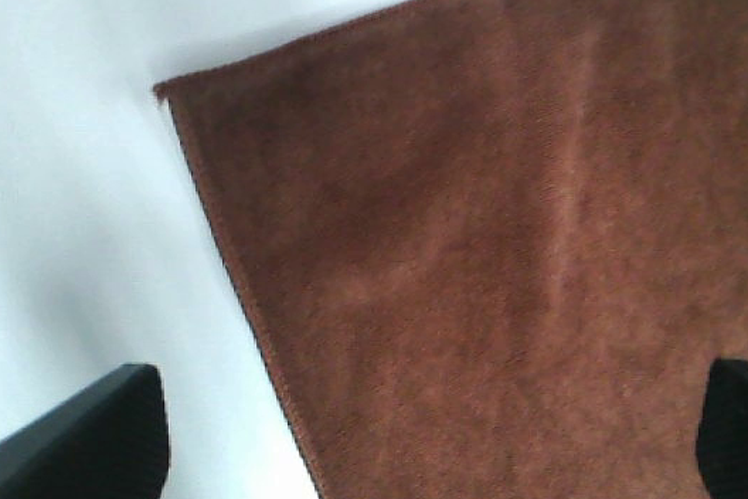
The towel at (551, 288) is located 5.8 in from the end effector's fingertips.
